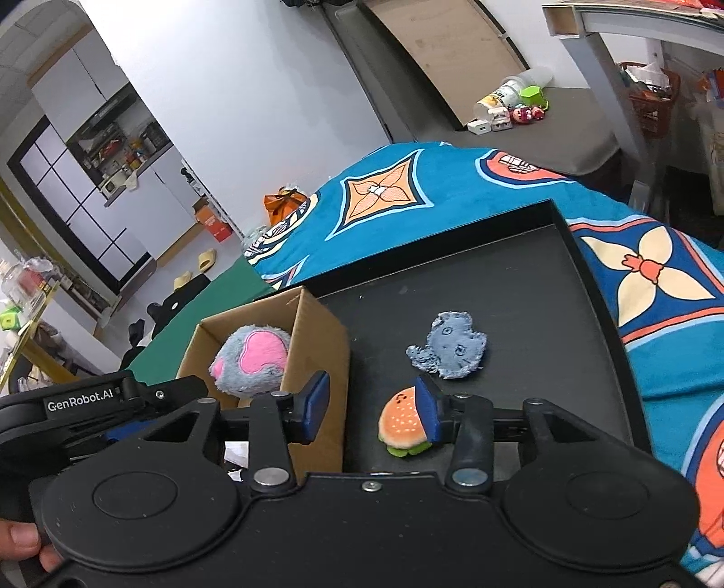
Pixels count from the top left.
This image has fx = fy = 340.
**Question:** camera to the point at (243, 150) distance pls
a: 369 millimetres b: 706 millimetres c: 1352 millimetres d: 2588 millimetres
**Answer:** c

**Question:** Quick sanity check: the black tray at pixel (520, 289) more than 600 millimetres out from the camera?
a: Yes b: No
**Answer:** b

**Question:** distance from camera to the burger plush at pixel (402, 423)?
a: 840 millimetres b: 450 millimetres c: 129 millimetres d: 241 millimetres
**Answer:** d

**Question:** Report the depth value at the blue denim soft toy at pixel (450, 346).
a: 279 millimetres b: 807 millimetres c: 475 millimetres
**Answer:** a

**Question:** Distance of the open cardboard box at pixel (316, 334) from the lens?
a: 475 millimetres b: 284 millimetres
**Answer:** b

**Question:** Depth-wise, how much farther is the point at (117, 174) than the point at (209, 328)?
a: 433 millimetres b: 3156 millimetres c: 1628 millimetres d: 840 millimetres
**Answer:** c

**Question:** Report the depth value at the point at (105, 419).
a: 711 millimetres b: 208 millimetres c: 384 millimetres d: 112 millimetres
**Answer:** d

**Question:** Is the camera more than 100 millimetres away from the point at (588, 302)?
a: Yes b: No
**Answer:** a

